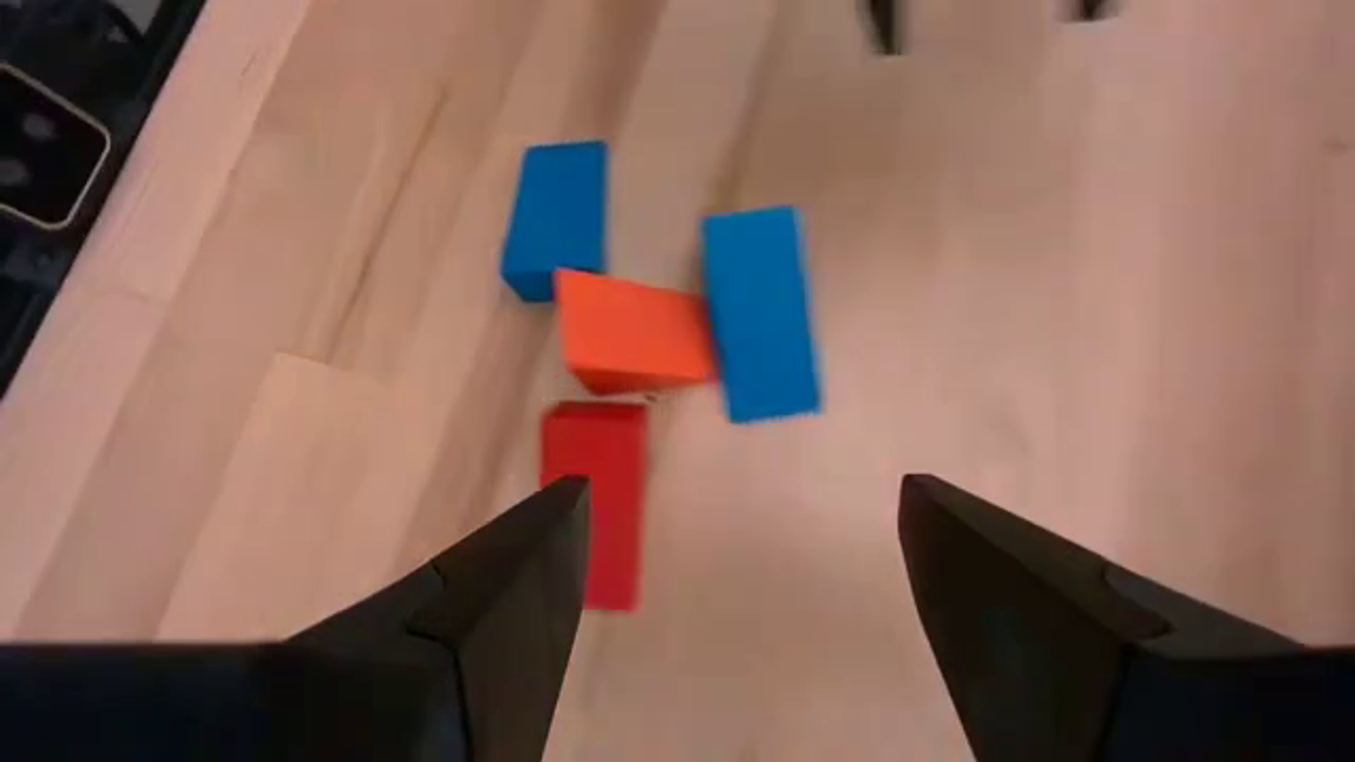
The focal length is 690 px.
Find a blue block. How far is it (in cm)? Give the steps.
Pixel: (754, 267)
Endpoints: (745, 212), (774, 415)
Size in the image = √((774 - 745)² + (415 - 212)²) = 205 px
Actual size ≈ 6.3 cm
Distance = focal length × actual size / size in the image = 690 × 6.3 / 205 = 21.2 cm
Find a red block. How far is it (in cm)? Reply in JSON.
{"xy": [589, 430], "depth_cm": 19.7}
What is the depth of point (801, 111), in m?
0.24
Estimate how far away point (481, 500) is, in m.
0.22
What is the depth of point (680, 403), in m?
0.22
